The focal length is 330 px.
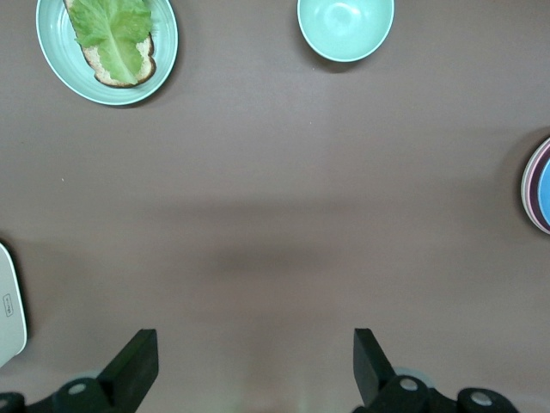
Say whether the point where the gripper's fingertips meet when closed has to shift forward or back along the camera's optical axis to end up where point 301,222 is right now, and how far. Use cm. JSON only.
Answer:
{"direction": "forward", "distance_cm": 41.1}

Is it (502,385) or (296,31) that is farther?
(502,385)

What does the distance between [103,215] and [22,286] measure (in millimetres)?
203

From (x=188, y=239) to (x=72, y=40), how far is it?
351mm

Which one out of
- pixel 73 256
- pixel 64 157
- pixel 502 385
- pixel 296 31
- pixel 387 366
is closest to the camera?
pixel 387 366

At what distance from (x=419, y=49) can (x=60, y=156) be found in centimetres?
60.0

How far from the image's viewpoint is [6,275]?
1.813ft

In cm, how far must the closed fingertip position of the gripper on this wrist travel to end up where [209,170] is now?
42.0

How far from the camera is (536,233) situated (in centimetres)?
59.3

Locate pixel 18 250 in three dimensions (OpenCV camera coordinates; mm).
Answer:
(-449, 70, 572)

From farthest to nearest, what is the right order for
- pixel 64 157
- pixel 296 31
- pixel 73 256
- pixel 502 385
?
pixel 502 385 > pixel 73 256 > pixel 64 157 > pixel 296 31

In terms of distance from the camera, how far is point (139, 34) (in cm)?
48.1

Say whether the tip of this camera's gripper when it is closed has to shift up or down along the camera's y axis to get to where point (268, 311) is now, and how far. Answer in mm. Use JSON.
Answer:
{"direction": "down", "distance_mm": 123}

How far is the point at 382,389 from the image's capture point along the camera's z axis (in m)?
0.11

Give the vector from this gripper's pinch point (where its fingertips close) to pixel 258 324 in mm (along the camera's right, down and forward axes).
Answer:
(-26, 150, 453)

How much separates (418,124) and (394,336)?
0.39 meters

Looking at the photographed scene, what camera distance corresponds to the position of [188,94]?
52.3cm

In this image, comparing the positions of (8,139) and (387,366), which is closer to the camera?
(387,366)

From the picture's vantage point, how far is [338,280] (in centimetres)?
60.2

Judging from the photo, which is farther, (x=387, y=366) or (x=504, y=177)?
(x=504, y=177)

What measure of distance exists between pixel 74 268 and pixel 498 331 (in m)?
0.80

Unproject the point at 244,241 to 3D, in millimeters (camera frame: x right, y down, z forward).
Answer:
(-58, 54, 579)

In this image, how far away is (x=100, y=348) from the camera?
2.033 ft

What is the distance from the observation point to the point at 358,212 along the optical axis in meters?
0.57

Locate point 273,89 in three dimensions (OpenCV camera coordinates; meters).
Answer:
(-0.006, -0.191, 0.525)

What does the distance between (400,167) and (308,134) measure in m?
0.17

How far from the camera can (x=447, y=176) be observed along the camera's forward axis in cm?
56.5
